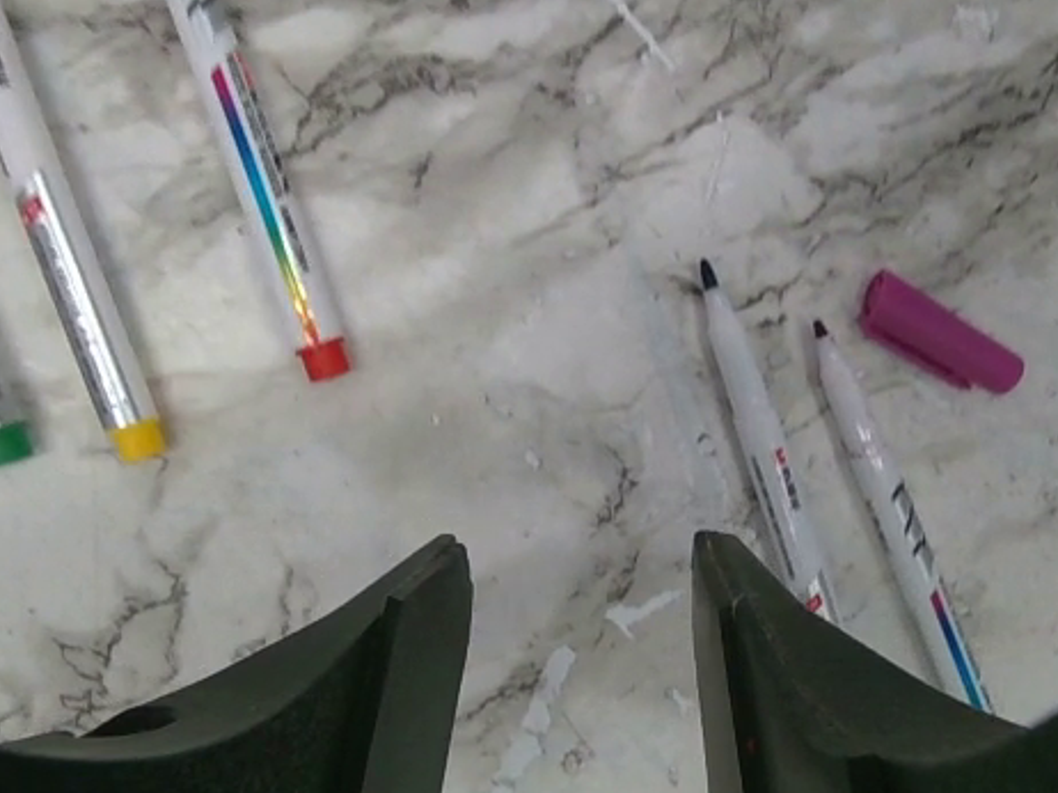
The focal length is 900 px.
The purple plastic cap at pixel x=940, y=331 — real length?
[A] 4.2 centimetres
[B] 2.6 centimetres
A
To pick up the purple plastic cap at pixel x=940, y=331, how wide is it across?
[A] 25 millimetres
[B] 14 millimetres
B
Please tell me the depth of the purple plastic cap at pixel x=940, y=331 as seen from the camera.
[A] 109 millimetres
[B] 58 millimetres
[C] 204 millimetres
C
